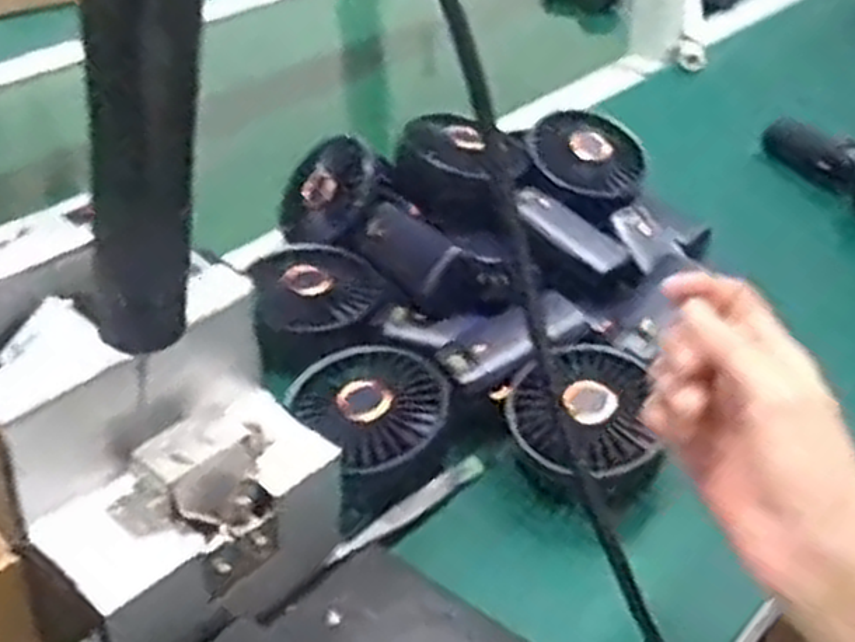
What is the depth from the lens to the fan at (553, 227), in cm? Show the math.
Opposite edges: (393, 178), (645, 178)
Real size parallel to the image plane ≈ 16.9 cm
Size in the image = 645 − 393 = 252 px
Focal length ≈ 1070 px
Distance = focal length × real size / size in the image = 1070 × 16.9 / 252 = 71.8 cm
